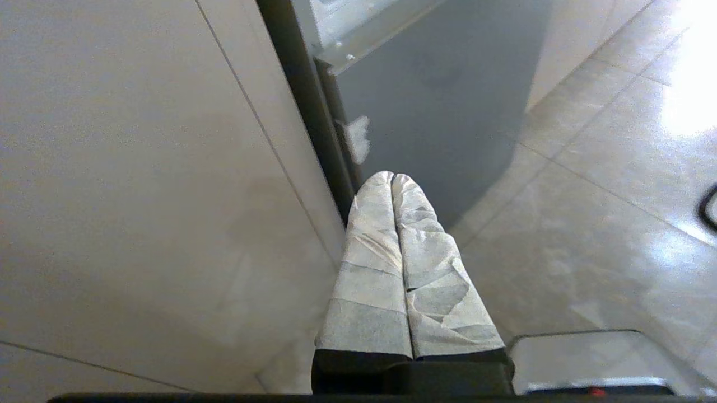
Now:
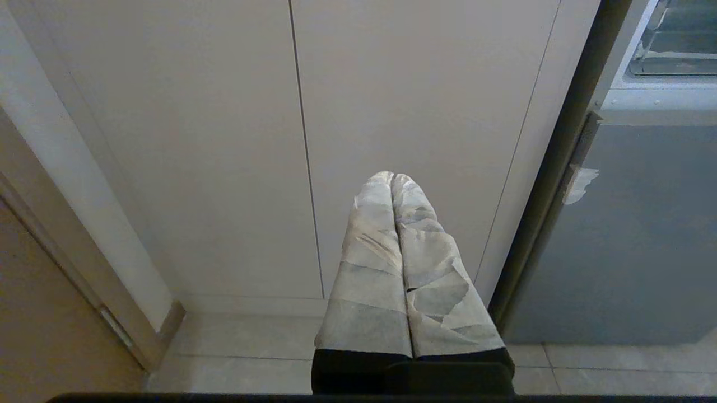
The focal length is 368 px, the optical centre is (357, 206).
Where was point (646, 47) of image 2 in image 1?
out of view
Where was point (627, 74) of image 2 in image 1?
out of view
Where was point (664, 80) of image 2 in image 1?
out of view
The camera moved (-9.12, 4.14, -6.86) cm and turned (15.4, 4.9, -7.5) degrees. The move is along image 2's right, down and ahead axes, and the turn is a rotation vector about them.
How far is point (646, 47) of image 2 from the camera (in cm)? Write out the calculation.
Match in image 1: out of view, so can't triangulate
Depth by eye ≈ 69.3 cm
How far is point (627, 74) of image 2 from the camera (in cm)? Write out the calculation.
Match in image 1: out of view, so can't triangulate
Depth by eye ≈ 72.3 cm
